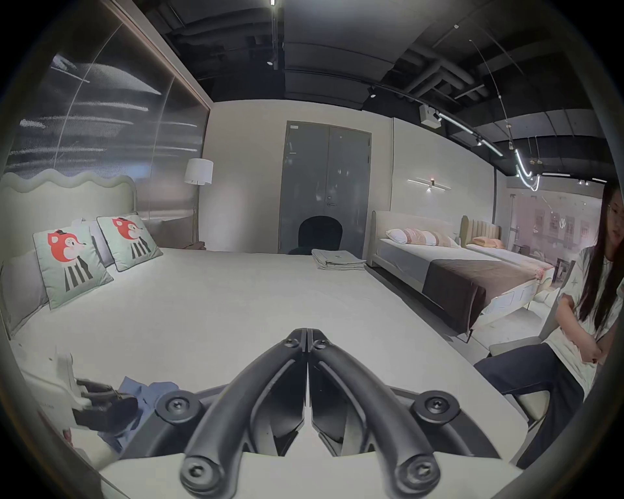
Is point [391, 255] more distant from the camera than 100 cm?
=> yes
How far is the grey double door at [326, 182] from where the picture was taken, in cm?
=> 282.6 cm
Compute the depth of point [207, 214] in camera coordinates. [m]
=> 2.667 m
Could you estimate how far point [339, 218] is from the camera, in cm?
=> 297.4 cm
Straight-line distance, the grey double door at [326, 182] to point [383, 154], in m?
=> 1.167 m
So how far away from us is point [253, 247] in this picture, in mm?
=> 2886 mm
